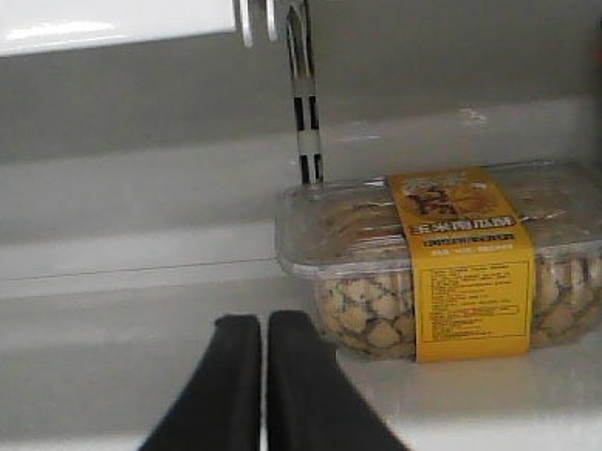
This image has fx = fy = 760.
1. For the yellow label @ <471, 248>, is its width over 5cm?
Yes.
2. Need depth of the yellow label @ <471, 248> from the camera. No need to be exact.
47cm.
